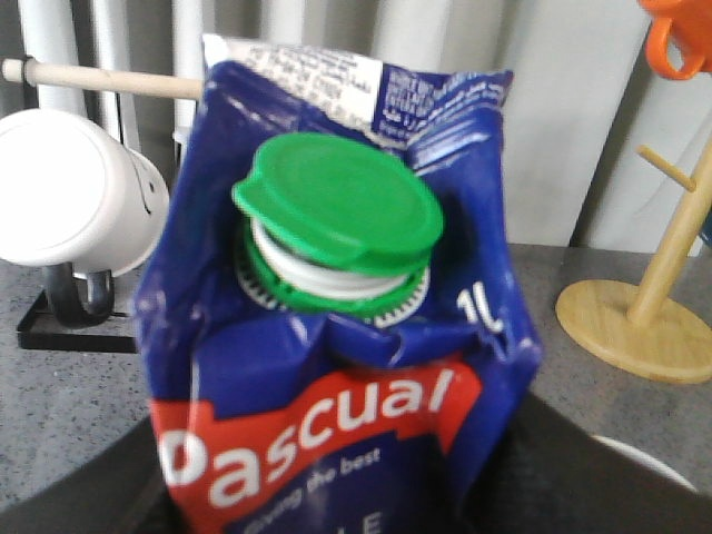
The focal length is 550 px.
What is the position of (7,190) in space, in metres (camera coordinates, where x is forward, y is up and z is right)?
(0.288, 0.028, -0.181)

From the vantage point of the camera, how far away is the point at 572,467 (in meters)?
0.07

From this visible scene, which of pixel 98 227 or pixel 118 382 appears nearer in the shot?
pixel 98 227

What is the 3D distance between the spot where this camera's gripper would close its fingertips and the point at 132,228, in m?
0.24

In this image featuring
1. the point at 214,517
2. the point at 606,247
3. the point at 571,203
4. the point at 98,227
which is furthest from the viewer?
the point at 606,247

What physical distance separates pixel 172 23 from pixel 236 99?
0.43 m

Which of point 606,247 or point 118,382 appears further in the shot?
point 606,247

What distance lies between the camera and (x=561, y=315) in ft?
1.52

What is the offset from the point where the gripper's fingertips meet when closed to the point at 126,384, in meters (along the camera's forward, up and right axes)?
(0.237, -0.056, -0.147)

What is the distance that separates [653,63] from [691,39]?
2.3 centimetres

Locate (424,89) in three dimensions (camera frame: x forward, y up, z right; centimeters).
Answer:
(10.6, 3.0, 1.3)

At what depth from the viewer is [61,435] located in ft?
1.03

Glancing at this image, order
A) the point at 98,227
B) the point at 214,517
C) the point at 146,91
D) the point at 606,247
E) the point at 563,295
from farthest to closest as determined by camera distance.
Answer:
the point at 606,247
the point at 563,295
the point at 146,91
the point at 98,227
the point at 214,517

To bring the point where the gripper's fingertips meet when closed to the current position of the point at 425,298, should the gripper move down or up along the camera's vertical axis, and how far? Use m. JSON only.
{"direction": "up", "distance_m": 0.025}

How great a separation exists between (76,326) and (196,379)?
28.1 centimetres

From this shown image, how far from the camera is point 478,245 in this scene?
0.08 m

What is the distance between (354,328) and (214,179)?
0.03m

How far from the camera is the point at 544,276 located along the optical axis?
527 mm

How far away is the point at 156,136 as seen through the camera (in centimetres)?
51.2

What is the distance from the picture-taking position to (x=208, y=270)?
0.252ft

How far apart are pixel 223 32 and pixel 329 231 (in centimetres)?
45.3

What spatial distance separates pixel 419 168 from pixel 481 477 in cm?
5.2

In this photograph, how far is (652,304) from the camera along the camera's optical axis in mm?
439

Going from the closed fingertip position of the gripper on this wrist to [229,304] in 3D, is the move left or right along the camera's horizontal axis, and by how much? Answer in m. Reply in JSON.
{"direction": "left", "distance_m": 0.017}

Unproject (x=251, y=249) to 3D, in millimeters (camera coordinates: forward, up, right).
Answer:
(79, -1, -15)

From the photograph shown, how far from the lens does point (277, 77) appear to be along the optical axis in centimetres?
10.4
